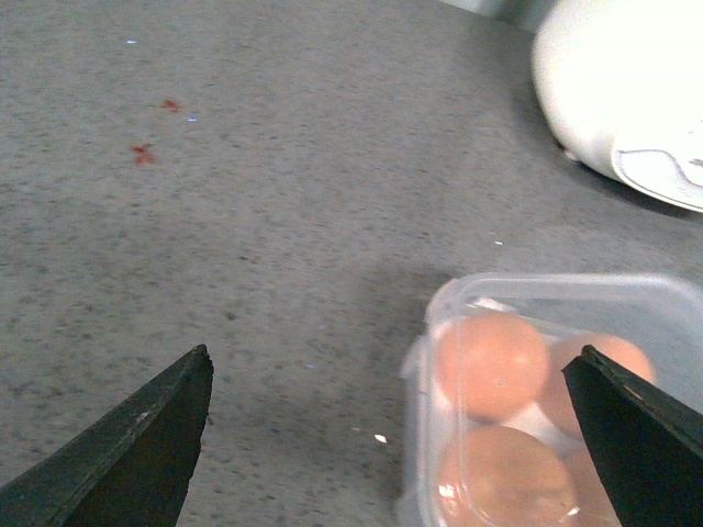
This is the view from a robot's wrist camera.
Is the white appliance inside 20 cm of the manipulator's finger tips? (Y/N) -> N
